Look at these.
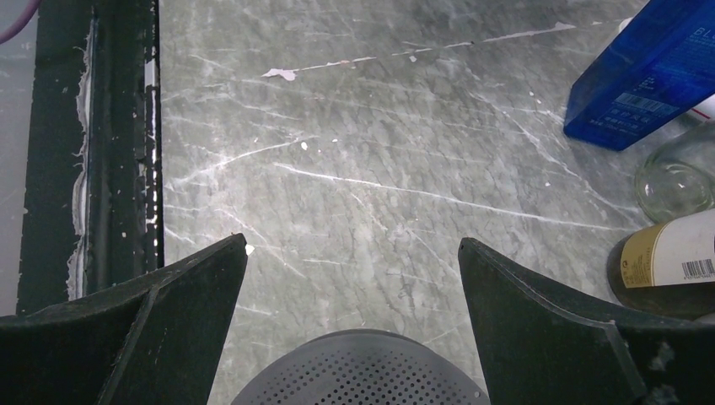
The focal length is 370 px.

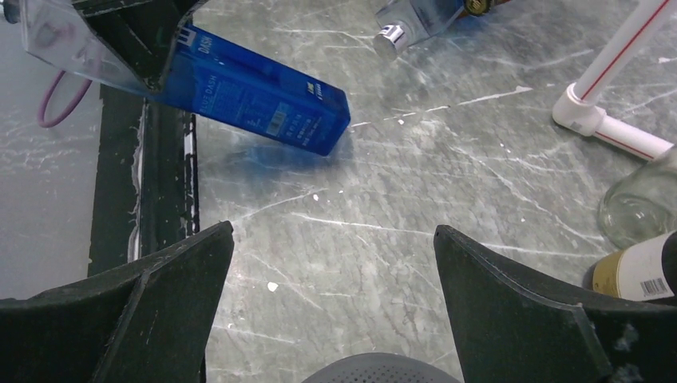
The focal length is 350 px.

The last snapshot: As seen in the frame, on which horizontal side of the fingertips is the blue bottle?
Left
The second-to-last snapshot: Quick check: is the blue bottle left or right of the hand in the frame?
Right
